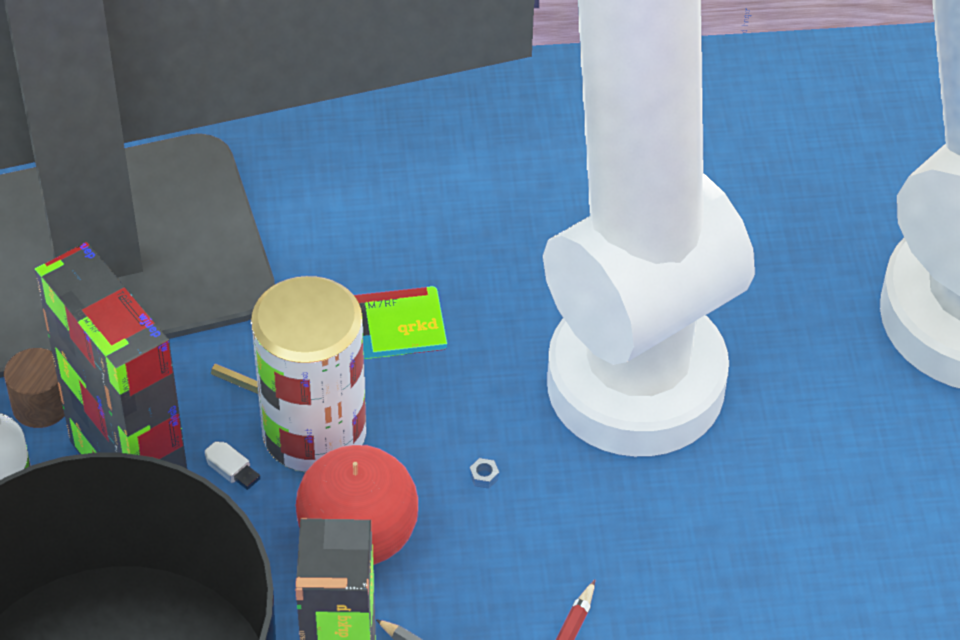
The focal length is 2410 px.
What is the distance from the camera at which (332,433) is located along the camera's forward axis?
148.5cm

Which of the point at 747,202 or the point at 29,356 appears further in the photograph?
the point at 747,202

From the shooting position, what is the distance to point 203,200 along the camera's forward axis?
64.82 inches

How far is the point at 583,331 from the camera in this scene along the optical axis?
1.474 metres

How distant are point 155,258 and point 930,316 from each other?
51.4 centimetres

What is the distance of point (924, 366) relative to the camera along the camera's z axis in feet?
5.133

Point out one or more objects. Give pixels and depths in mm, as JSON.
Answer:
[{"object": "nut", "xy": [484, 467], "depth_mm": 1518}, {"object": "cylinder", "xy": [34, 388], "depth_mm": 1510}]

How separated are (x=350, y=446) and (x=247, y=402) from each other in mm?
119

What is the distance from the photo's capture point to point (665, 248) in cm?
141.4

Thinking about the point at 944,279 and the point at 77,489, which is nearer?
the point at 77,489

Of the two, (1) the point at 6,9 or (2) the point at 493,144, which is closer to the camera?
(1) the point at 6,9

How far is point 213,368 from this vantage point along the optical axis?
1.559 meters

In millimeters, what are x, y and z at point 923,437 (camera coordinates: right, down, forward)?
(284, 75, 1542)

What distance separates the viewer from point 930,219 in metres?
1.491

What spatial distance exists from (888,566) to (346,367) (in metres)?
0.355

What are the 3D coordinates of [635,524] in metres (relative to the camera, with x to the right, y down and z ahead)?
(0.097, 0.127, 1.497)

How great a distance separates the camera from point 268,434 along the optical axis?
1505 millimetres

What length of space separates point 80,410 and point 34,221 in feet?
0.702
